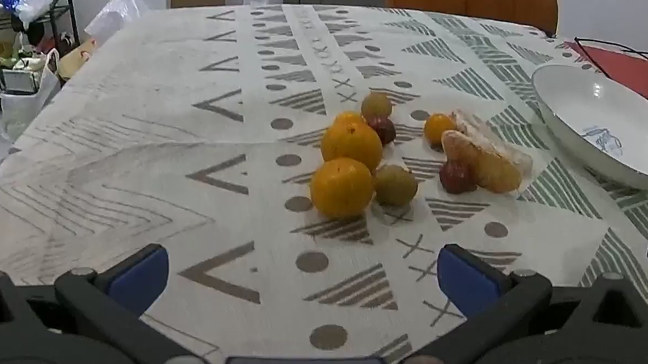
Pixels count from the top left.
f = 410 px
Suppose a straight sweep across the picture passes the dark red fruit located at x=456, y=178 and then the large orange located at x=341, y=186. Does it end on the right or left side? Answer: left
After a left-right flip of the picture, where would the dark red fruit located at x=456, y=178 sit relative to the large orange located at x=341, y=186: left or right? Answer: left
